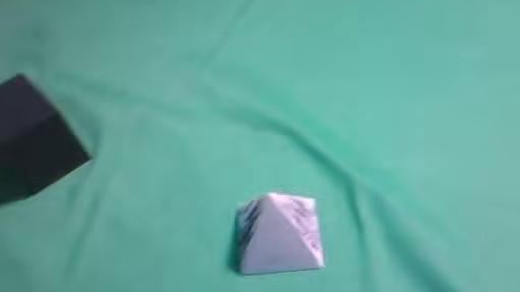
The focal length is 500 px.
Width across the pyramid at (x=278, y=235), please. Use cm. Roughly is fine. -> About 7 centimeters
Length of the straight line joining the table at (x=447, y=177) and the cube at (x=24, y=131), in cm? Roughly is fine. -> About 32 centimeters
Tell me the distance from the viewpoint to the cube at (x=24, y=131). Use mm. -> About 360 millimeters
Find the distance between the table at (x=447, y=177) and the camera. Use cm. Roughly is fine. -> About 40 centimeters
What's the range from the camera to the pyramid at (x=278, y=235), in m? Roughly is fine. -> About 0.34 meters
